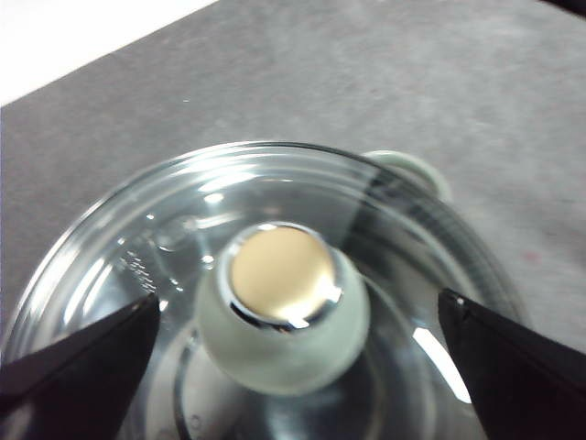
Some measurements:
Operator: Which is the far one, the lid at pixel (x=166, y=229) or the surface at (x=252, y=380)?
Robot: Between the lid at pixel (x=166, y=229) and the surface at (x=252, y=380), the object deeper in the scene is the lid at pixel (x=166, y=229).
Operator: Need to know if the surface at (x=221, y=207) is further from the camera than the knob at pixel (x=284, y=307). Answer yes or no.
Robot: yes
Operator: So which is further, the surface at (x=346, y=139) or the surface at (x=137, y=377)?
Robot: Ranking the surface at (x=346, y=139) and the surface at (x=137, y=377) by depth, the farther comes out as the surface at (x=346, y=139).
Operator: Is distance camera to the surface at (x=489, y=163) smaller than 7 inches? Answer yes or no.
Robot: no
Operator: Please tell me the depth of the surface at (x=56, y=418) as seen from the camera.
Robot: The camera depth at the surface at (x=56, y=418) is 3 inches.
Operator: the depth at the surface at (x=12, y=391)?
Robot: The distance between the lens and the surface at (x=12, y=391) is 3 inches.
